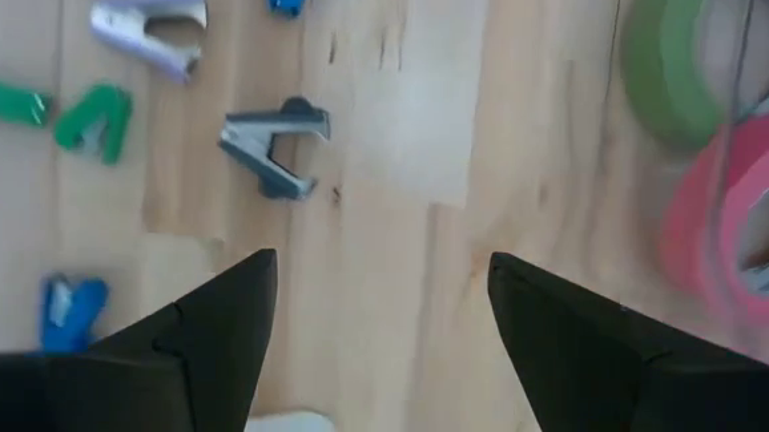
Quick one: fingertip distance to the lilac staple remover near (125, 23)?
183 millimetres.

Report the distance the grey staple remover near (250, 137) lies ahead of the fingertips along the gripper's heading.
115 millimetres.

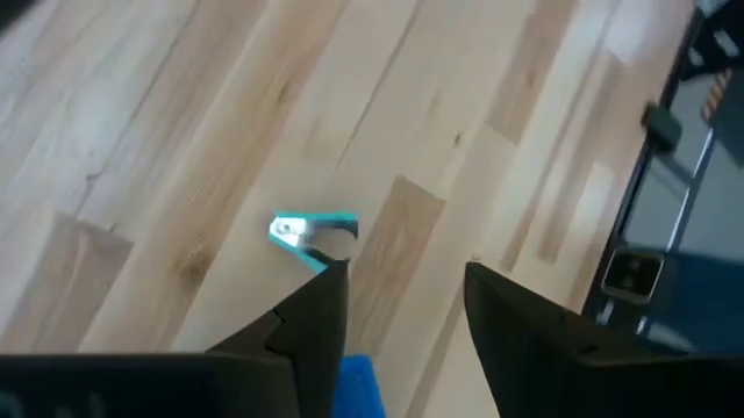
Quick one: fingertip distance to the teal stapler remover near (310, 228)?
140 millimetres.

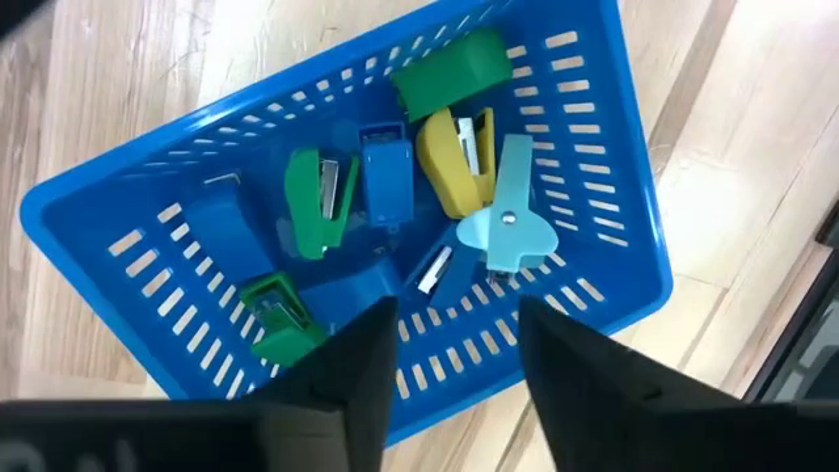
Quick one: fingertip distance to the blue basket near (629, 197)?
67 millimetres.

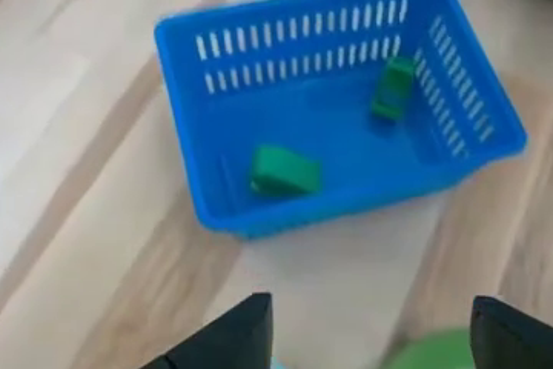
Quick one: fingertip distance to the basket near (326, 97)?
209 millimetres.

